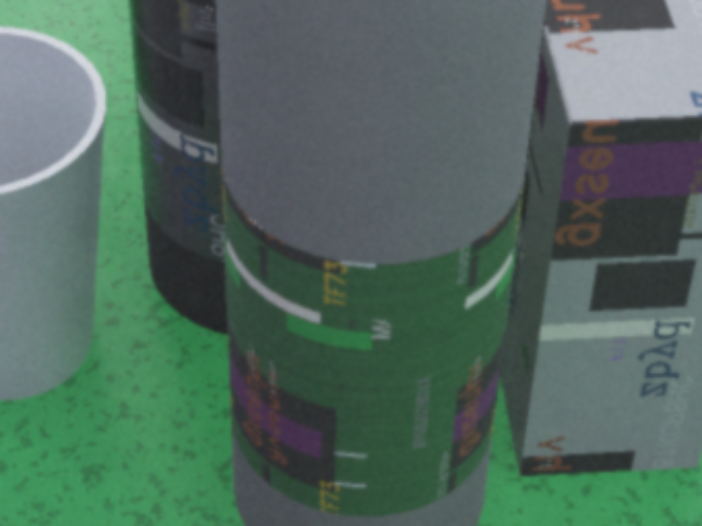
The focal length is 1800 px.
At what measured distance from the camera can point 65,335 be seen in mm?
641

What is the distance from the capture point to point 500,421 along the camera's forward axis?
0.654m

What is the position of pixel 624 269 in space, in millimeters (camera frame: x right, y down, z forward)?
(85, 2, 563)

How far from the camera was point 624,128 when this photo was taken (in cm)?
52.0

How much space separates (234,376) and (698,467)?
17.9 cm

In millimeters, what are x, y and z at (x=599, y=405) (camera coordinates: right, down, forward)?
(84, 48, 611)

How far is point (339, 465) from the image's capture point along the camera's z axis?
21.90 inches

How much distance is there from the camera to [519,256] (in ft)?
2.012

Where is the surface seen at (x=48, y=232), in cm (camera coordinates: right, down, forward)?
(-10.0, -1.0, 59.2)

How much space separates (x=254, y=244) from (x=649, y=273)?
0.439 ft

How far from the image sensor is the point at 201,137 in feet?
2.002

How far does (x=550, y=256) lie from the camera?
21.96 inches

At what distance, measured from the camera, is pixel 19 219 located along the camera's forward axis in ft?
1.899

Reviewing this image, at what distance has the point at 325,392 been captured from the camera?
21.00 inches
